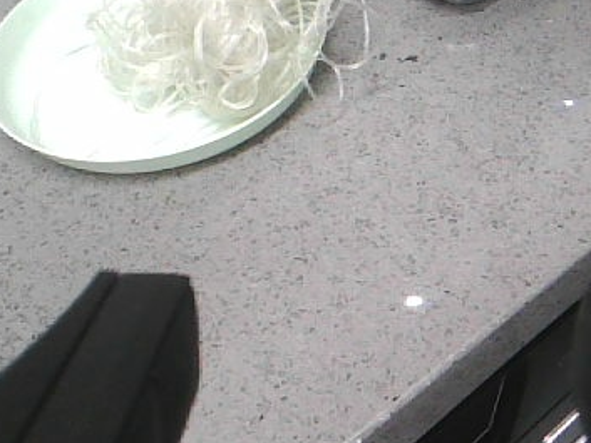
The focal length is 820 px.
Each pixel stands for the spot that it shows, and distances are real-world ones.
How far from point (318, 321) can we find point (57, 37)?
247mm

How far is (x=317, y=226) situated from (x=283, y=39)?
0.304 ft

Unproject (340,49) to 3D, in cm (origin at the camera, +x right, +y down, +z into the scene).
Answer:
(2.4, -9.5, 44.7)

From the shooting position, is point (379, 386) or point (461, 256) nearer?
point (379, 386)

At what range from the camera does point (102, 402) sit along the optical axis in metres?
0.089

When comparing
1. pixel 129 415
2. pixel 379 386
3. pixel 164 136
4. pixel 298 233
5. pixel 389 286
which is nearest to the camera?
pixel 129 415

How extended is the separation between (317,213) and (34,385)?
29.2cm

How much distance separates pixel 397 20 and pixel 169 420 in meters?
0.384

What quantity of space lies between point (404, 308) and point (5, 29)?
27.8 cm

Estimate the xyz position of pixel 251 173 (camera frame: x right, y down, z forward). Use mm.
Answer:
(-21, -24, 402)

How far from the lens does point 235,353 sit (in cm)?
34.3

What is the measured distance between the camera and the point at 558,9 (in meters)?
0.441

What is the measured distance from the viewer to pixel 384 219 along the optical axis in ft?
1.218

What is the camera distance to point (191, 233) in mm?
385

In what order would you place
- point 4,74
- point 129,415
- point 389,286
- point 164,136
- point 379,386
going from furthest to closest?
point 4,74
point 164,136
point 389,286
point 379,386
point 129,415

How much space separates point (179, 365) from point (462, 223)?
0.271 meters

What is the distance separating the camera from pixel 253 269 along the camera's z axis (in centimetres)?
36.7

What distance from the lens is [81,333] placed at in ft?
0.328

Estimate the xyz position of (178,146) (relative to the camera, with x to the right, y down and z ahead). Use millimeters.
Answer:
(-58, -38, 414)

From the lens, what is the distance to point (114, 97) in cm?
44.7

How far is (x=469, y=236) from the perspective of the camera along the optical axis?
0.358m

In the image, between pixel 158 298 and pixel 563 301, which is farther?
pixel 563 301

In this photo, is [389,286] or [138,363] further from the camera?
[389,286]
